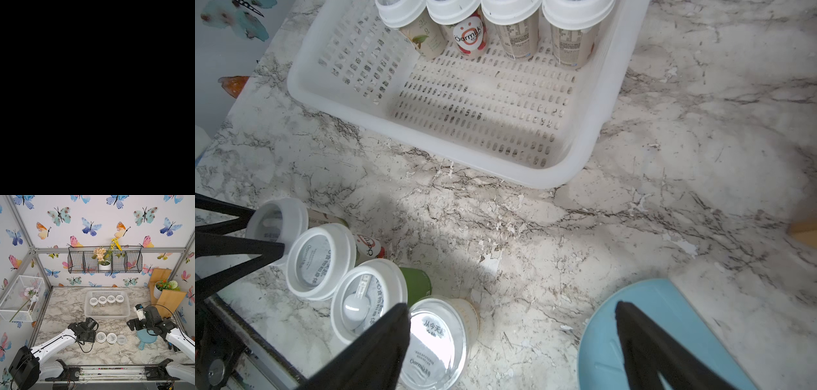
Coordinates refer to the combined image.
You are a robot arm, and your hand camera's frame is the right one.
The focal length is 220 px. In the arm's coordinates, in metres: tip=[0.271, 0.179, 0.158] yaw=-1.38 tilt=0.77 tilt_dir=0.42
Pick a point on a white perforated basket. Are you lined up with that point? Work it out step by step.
White perforated basket: pixel (464, 158)
Where the gripper would land if lowered straight down: (538, 284)
Gap right in the picture ≈ -0.046 m
Gap up in the picture ≈ 0.095 m
Picture right, in the arm's axes = (cos(yaw), sin(yaw)) = (cos(-1.38), sin(-1.38)) = (0.190, -0.982)
Picture up, in the arm's axes = (-sin(yaw), cos(yaw)) = (0.982, 0.190)
Move = gap right * picture right + gap up * picture up = -0.046 * (0.190, -0.982) + 0.095 * (0.982, 0.190) = (0.085, 0.063) m
Goal = tip + move = (0.271, 0.179) + (0.085, 0.063) = (0.356, 0.242) m
Distance to move = sqrt(0.085^2 + 0.063^2) = 0.106 m
Lined up (within 0.02 m)? 0.106 >= 0.02, so no
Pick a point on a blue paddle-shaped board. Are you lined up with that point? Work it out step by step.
Blue paddle-shaped board: pixel (684, 324)
Where the gripper would land if lowered straight down: (538, 284)
Gap right in the picture ≈ 0.132 m
Gap up in the picture ≈ -0.029 m
Picture right, in the arm's axes = (cos(yaw), sin(yaw)) = (cos(-1.38), sin(-1.38)) = (0.190, -0.982)
Picture up, in the arm's axes = (-sin(yaw), cos(yaw)) = (0.982, 0.190)
Move = gap right * picture right + gap up * picture up = 0.132 * (0.190, -0.982) + (-0.029) * (0.982, 0.190) = (-0.003, -0.135) m
Goal = tip + move = (0.271, 0.179) + (-0.003, -0.135) = (0.268, 0.044) m
Distance to move = sqrt((-0.003)^2 + (-0.135)^2) = 0.135 m
Lined up (within 0.02 m)? 0.135 >= 0.02, so no
